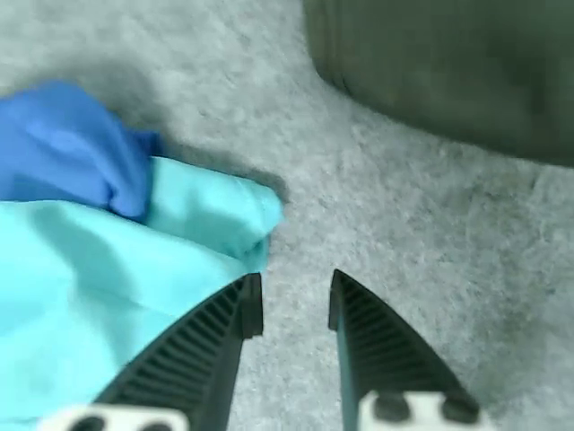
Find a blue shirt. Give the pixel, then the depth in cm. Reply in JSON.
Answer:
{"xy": [63, 145], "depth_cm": 19.7}

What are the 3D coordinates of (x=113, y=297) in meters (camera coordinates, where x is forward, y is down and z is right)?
(0.196, 0.039, -0.083)

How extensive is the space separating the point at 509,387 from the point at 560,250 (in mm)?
91

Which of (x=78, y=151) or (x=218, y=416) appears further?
(x=78, y=151)

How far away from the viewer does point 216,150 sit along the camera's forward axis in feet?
0.784

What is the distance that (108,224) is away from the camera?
0.198 meters

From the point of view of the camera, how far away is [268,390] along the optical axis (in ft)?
0.878

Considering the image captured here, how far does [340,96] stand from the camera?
226 millimetres

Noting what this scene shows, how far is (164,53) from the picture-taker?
0.230m

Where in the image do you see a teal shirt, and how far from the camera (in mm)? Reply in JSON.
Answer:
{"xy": [135, 260], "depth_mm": 201}

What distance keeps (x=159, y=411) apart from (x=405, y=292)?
195 mm

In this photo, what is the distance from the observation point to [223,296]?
0.119 m

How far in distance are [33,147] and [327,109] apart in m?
0.153

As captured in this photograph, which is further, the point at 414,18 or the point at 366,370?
the point at 414,18

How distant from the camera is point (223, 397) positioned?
0.098 metres

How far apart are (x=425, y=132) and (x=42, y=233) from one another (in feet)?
0.657

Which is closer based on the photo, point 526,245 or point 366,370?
point 366,370

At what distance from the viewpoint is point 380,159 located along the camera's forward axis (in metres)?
0.231

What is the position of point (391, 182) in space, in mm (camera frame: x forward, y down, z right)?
(234, -20, 61)
